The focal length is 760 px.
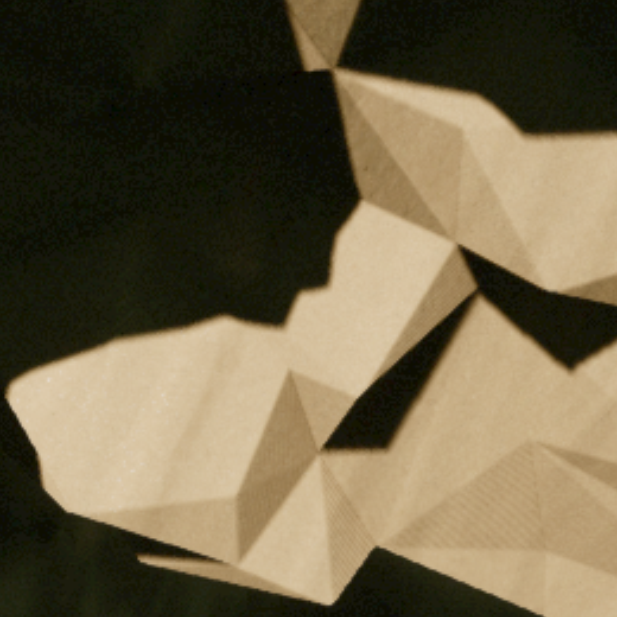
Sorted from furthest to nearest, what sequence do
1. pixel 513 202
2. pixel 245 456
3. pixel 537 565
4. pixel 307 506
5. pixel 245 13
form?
1. pixel 537 565
2. pixel 307 506
3. pixel 245 456
4. pixel 513 202
5. pixel 245 13

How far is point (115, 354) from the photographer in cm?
395

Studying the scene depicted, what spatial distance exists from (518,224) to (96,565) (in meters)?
8.53

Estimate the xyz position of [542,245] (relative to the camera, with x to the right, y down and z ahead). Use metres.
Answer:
(1.10, -0.31, 3.56)

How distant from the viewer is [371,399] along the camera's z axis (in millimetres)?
4261

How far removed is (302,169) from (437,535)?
234cm

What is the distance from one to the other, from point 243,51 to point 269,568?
2.79 m

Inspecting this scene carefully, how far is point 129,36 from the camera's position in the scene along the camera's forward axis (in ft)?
9.90

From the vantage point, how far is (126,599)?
10692 mm

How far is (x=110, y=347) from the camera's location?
3.94 meters

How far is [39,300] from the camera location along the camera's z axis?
3962 millimetres

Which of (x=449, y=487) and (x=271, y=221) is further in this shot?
(x=449, y=487)

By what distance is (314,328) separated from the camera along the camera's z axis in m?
3.97

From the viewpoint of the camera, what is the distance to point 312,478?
4.42 meters

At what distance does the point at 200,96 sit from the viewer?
3.60m

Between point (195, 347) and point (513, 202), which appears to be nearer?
point (513, 202)

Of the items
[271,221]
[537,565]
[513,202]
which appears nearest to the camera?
[513,202]

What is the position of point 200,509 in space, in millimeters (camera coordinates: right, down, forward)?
(-550, 973, 4173)

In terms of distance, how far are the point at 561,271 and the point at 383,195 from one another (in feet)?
2.99

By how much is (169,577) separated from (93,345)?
308 inches

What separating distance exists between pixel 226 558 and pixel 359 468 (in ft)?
2.75

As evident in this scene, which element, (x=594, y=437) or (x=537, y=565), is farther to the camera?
(x=537, y=565)

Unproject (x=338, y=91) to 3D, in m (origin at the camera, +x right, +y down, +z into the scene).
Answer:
(0.14, -1.00, 3.34)
